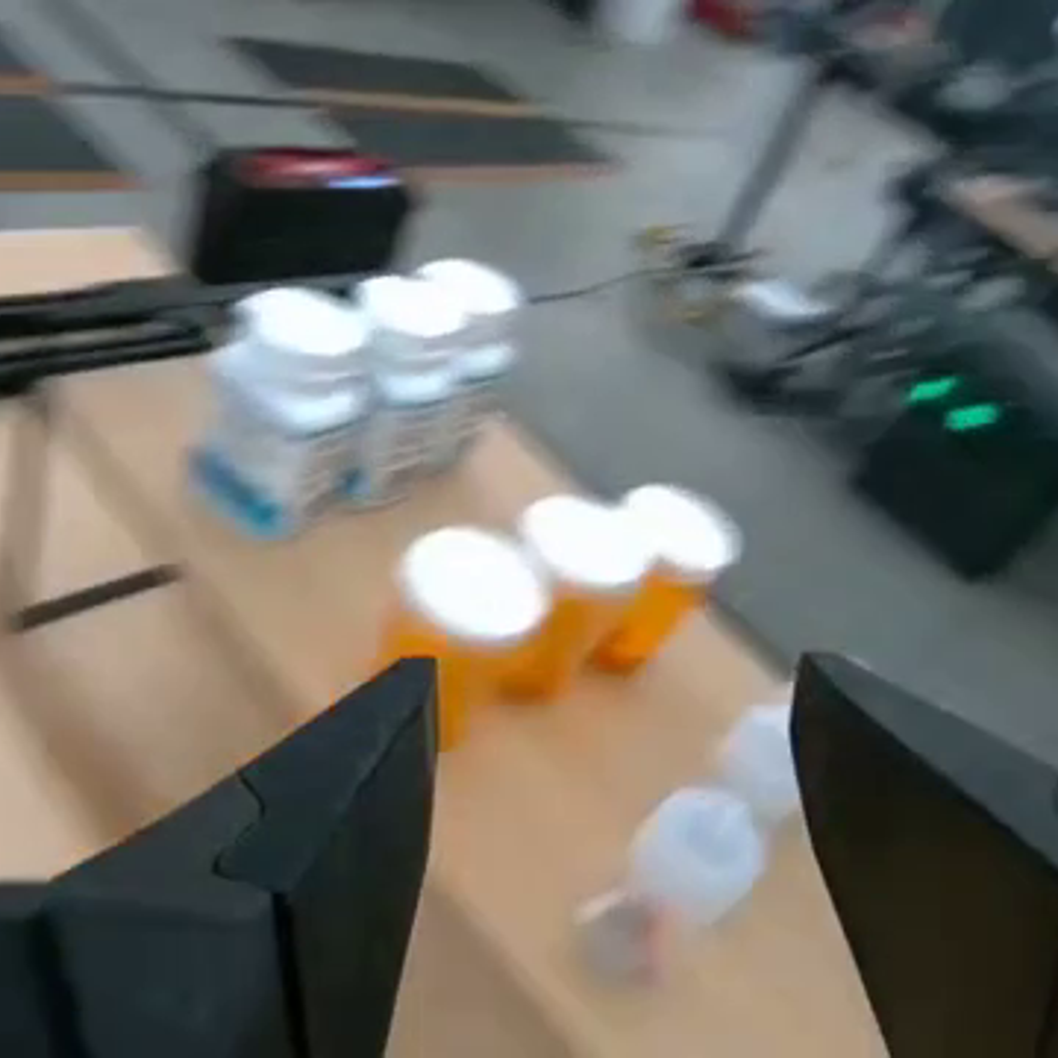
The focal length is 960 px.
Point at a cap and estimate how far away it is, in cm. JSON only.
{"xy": [468, 577], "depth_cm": 30.9}
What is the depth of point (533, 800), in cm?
33.8
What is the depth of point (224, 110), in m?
2.80
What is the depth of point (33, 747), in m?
0.43
